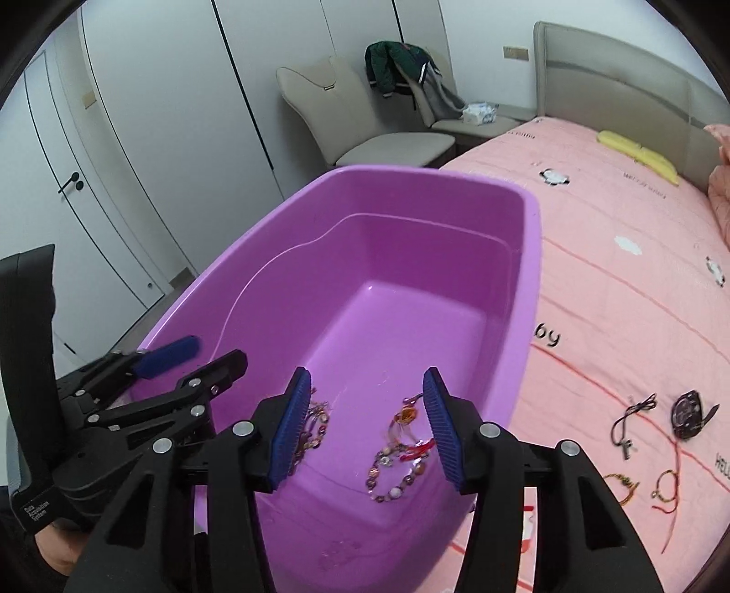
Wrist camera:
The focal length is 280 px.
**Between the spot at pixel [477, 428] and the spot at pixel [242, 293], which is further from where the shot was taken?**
spot at pixel [242, 293]

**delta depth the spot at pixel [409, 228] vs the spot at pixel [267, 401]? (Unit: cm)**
24.2

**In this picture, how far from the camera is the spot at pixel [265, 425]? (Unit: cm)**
8.2

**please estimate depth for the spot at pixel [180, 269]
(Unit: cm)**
143.7

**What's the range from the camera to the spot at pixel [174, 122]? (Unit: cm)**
65.6

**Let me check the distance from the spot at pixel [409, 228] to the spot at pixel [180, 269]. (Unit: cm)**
163.7

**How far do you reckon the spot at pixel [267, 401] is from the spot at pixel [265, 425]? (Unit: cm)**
1.3

